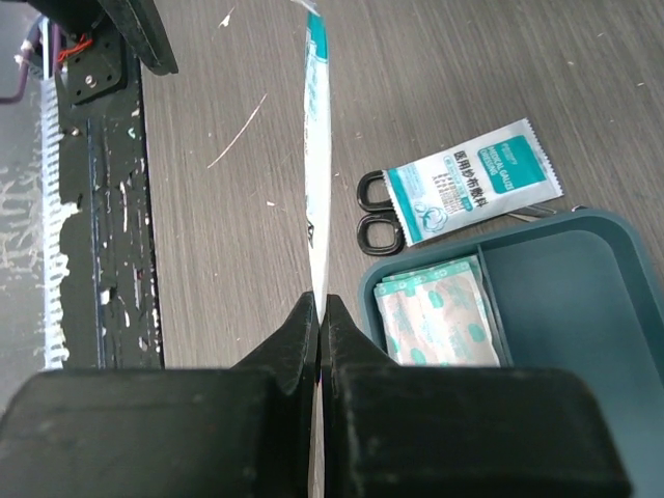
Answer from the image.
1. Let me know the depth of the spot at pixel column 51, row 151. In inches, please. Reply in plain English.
Along the camera's viewing axis, the spot at pixel column 51, row 151 is 16.4 in out.
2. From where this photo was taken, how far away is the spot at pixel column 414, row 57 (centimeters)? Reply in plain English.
The camera is separated from the spot at pixel column 414, row 57 by 30.4 cm.
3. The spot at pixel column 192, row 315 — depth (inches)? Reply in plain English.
Seen from the camera, the spot at pixel column 192, row 315 lies at a depth of 12.9 in.
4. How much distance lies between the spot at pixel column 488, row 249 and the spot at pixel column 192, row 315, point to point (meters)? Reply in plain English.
The distance of the spot at pixel column 488, row 249 from the spot at pixel column 192, row 315 is about 0.228 m.
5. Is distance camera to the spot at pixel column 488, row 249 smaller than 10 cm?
No.
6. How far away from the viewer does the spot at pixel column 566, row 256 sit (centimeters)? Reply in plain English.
From the lens, the spot at pixel column 566, row 256 is about 24.5 cm away.
